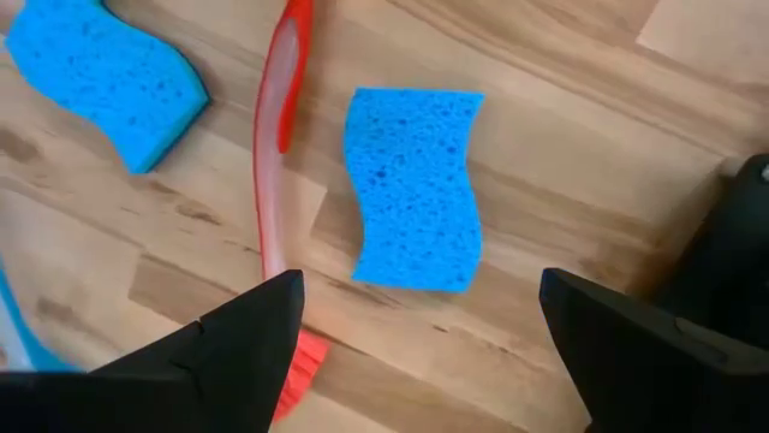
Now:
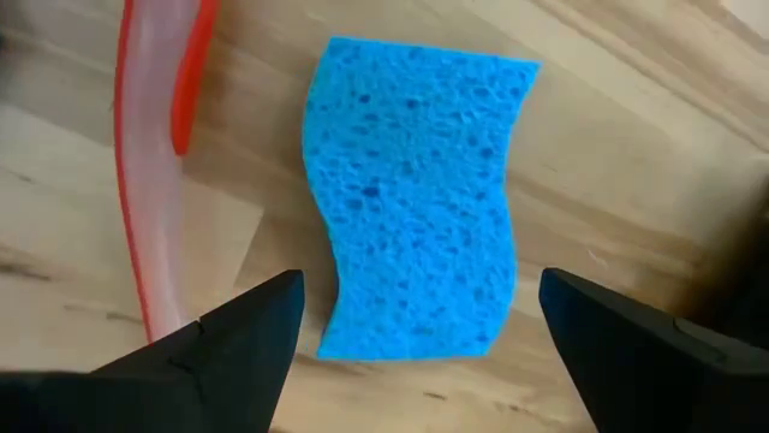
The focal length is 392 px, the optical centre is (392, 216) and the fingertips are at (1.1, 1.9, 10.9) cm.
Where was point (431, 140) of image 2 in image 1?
[416, 142]
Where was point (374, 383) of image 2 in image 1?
[393, 311]
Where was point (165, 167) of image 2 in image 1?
[274, 163]
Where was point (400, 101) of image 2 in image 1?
[395, 120]
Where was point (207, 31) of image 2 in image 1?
[296, 92]
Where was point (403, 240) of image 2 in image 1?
[402, 205]
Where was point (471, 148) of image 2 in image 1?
[441, 147]
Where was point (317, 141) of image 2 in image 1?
[350, 145]
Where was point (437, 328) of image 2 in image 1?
[427, 267]
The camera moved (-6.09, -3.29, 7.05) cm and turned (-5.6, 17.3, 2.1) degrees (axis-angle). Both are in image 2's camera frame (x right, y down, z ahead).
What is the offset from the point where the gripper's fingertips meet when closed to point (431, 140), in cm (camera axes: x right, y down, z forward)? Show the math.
In image 1: (416, 142)
Lens distortion: small
Corrected for the turn = (416, 142) rotated by (5.6, -17.3, -2.1) degrees = (291, 100)
Parallax in x = 291 - 431 = -140 px
Pixels from centre = 291 - 392 = -101 px
Depth = (focal length * move right - pixels from centre * move ahead) / parallax = (392 * (-6.09) - (-101) * 7.05) / (-140) = (-2387.28 - (-712.05)) / (-140) = -1675.23 / (-140) = 12.0 cm
Right of the camera = (x - centre x) * depth / focal length = (431 - 392) * 12.0 / 392 = 1.2 cm
Down from the camera = (y - centre y) * depth / focal length = (140 - 216) * 12.0 / 392 = -2.3 cm
From the fingertips = (right, down, depth) - fingertips = (1.2, -2.3, 12.0) - (1.1, 1.9, 10.9) = (0.1, -4.2, 1.1) cm
Is that point where the fingertips would close? no
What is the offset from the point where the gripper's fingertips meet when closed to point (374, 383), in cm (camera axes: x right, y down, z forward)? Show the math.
In image 1: (393, 311)
Lens distortion: small
Corrected for the turn = (393, 311) rotated by (5.6, -17.3, -2.1) degrees = (275, 276)
Parallax in y = 276 - 383 = -107 px
Pixels from centre = 276 - 216 = 60 px
Depth = (focal length * move down - pixels from centre * move ahead) / parallax = (392 * (-3.29) - 60 * 7.05) / (-107) = (-1289.68 - 423) / (-107) = -1712.68 / (-107) = 16.0 cm
Right of the camera = (x - centre x) * depth / focal length = (374 - 392) * 16.0 / 392 = -0.7 cm
Down from the camera = (y - centre y) * depth / focal length = (383 - 216) * 16.0 / 392 = 6.8 cm
From the fingertips = (right, down, depth) - fingertips = (-0.7, 6.8, 16.0) - (1.1, 1.9, 10.9) = (-1.8, 4.9, 5.1) cm
Is that point where the fingertips would close? no
